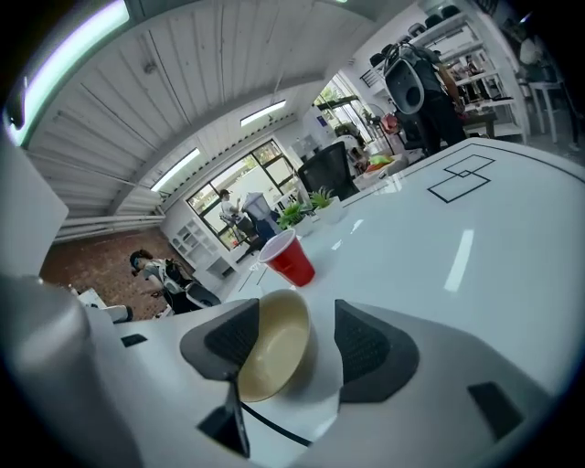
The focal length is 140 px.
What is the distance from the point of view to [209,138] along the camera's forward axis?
2.50 m

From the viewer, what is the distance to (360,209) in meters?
0.29

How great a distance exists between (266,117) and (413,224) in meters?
4.66

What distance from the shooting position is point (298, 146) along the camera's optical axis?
12.769ft

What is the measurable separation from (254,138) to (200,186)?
222.8cm

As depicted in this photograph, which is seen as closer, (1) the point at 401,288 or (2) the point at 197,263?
(1) the point at 401,288

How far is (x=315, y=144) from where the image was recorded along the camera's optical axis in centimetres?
403.6

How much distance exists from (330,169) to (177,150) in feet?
9.91

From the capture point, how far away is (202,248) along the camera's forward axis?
355.2 centimetres

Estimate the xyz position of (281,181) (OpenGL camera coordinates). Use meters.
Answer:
(-0.399, 1.818, -4.538)

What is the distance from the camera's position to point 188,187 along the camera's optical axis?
3321 millimetres

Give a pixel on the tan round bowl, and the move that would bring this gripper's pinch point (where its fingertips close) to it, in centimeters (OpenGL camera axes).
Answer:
[271, 352], offset (-2.0, -9.8, -3.9)

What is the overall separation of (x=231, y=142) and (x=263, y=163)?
1.24 m

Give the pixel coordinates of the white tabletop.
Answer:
(474, 228)

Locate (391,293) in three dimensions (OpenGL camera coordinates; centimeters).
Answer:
(10.1, -6.1, -11.7)

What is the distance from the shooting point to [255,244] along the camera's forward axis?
2409 mm

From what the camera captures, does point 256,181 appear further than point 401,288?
Yes

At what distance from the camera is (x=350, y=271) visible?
17.9cm

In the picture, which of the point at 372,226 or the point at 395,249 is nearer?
the point at 395,249
